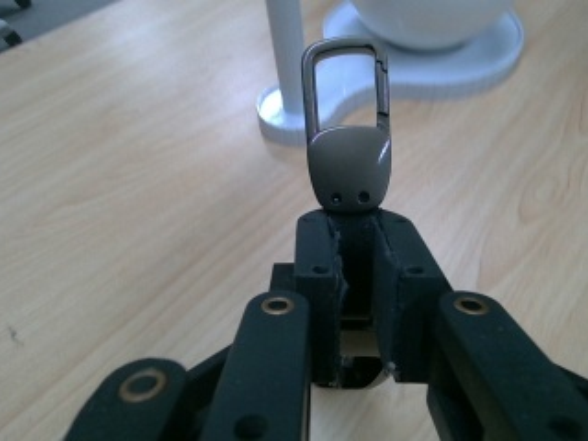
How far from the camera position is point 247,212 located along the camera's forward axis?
0.832 ft

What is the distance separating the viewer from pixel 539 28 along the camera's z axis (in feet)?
1.14

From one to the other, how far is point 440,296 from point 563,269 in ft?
0.58

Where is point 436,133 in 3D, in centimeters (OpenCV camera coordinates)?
(10.2, -6.2, 27.9)

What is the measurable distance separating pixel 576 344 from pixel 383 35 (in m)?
0.24

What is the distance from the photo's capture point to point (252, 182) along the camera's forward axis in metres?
0.27

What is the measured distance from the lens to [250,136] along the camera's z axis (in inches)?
11.63

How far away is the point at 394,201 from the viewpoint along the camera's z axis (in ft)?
0.81

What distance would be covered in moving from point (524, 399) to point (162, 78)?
36.4 cm

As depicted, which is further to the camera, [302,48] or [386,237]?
[302,48]

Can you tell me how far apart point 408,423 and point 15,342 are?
0.20 meters

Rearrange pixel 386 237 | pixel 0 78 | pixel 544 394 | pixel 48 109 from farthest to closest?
pixel 0 78 > pixel 48 109 > pixel 386 237 > pixel 544 394

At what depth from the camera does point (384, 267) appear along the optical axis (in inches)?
3.56

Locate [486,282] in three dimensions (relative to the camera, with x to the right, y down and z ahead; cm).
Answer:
(10.3, 3.3, 20.9)

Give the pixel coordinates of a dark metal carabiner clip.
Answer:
(348,129)

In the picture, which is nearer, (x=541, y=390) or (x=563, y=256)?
(x=541, y=390)

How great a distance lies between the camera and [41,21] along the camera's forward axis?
1729 millimetres

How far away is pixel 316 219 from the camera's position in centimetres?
11.1
